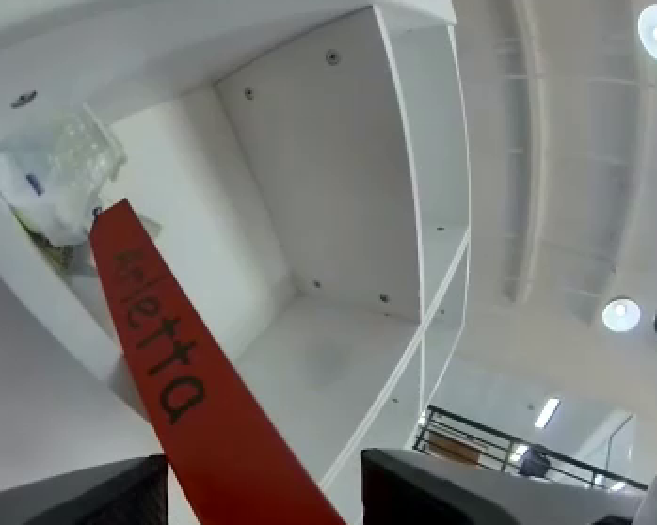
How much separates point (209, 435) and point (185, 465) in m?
0.01

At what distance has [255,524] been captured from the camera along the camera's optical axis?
6.1cm

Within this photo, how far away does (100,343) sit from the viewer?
84 mm

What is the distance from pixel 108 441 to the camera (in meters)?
0.26

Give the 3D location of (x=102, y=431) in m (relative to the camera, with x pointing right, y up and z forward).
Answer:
(-0.292, -0.216, 0.252)

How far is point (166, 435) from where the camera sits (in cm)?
8.5

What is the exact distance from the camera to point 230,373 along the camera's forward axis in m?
0.09

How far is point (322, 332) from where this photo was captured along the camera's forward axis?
445 millimetres

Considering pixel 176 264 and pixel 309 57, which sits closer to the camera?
pixel 309 57

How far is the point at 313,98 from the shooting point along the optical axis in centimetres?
30.6

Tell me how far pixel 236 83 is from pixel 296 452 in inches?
18.37

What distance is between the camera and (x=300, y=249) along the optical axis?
46.9 centimetres

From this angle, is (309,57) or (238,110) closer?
(309,57)

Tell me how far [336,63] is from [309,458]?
0.42 m

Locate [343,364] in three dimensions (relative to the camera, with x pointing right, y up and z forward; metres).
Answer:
(0.024, -0.141, 0.383)

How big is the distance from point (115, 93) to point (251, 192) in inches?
10.38

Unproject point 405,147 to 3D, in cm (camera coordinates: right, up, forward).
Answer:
(8.0, 11.7, 29.3)

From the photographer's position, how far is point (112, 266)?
103 mm

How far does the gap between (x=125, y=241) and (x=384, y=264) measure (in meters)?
0.33

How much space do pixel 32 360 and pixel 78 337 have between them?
0.26 meters

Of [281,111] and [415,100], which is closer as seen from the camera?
[281,111]
